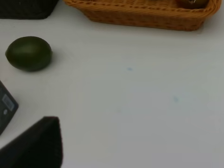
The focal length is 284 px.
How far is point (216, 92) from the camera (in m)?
0.452
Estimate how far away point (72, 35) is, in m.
0.577
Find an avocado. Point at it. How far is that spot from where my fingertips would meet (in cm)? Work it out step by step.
Where the fingertips would meet: at (161, 129), depth ≈ 12.0 cm
Avocado: at (28, 54), depth ≈ 48.4 cm
Forward = object depth - fingertip depth = 48.4 - 12.0 = 36.4 cm
Right of the fingertips ≈ -20.9 cm
Down from the fingertips ≈ -3.4 cm
Straight-line distance = sqrt(forward^2 + right^2 + down^2) = sqrt(36.4^2 + (-20.9)^2 + (-3.4)^2) = 42.1 cm
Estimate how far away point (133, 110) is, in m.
0.442
